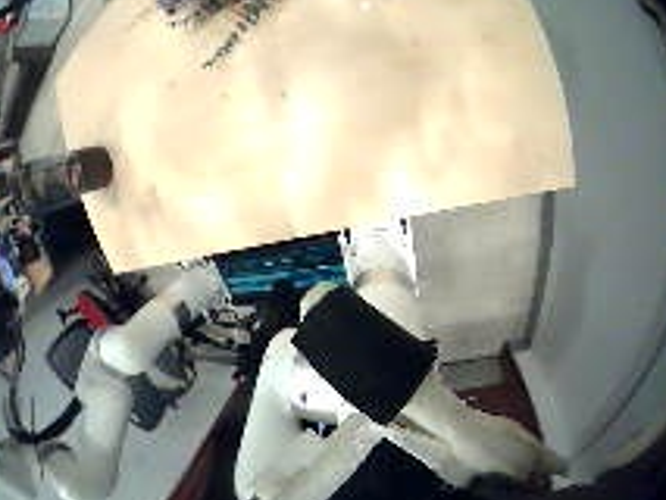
1. What depth does the camera see the table located at (339, 123) at?
That's 33.1 cm.
2. How far away from the viewer does point (161, 182) sit?
Point (161, 182) sits about 42.2 cm away.
3. Where along the depth axis is point (132, 307), counting from the camera?
It's about 176.6 cm away.
